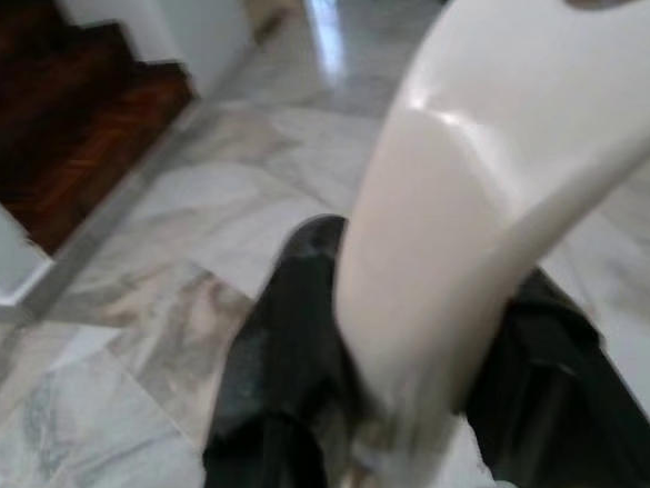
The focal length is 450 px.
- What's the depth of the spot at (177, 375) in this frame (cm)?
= 95.9
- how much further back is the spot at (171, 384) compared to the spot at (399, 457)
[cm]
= 87.5
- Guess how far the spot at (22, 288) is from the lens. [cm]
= 113.5
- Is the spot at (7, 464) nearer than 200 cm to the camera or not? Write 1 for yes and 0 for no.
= 1
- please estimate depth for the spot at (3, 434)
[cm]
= 95.5
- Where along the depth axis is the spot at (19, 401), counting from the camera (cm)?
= 100.3
